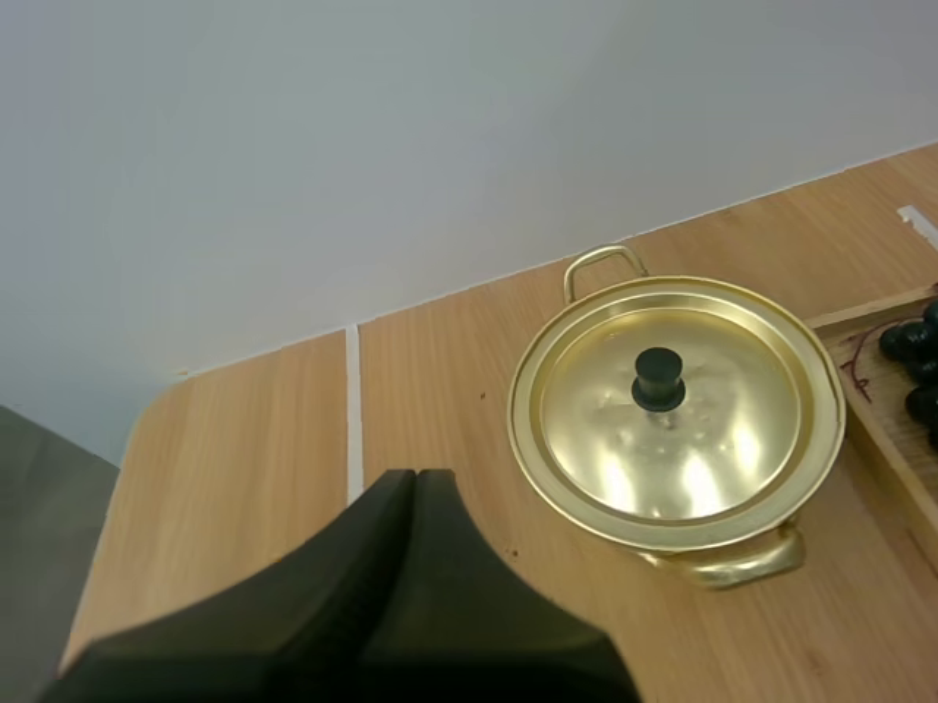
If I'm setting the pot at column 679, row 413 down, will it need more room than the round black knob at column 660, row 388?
Yes
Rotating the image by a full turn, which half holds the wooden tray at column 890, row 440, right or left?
Right
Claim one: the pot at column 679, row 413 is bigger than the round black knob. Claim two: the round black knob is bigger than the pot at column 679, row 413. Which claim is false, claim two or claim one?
Claim two
